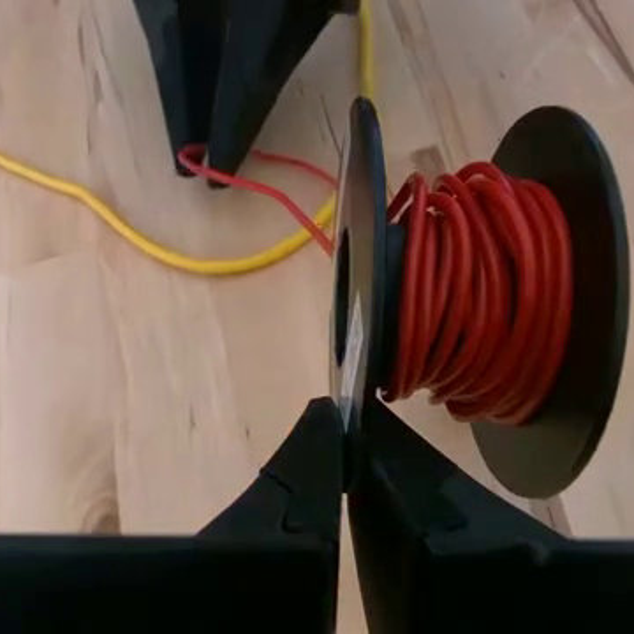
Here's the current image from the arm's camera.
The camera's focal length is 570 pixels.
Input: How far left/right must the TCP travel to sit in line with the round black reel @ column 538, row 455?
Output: 3.2 centimetres to the right, more or less.
